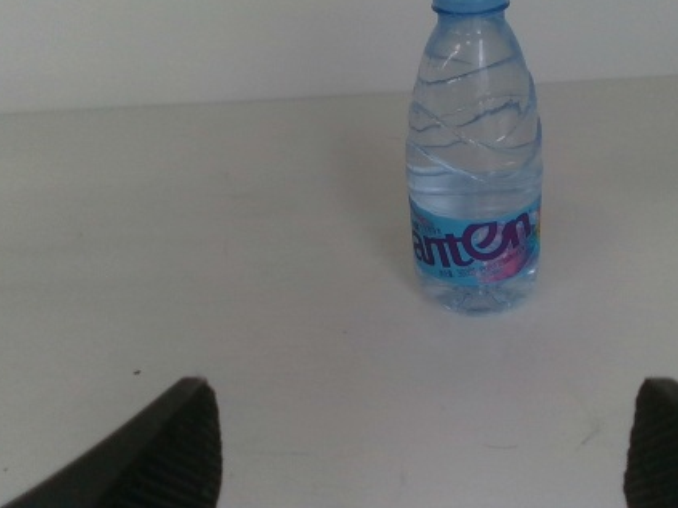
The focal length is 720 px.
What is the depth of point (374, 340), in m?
0.363
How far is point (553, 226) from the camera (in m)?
0.433
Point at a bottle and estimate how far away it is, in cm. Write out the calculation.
Location: (475, 145)
Opposite edges: (407, 137), (540, 137)
Size in pixels = 540 − 407 = 133 px
Real size ≈ 5.9 cm
Distance = focal length × real size / size in pixels = 720 × 5.9 / 133 = 31.9 cm
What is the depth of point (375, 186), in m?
0.492
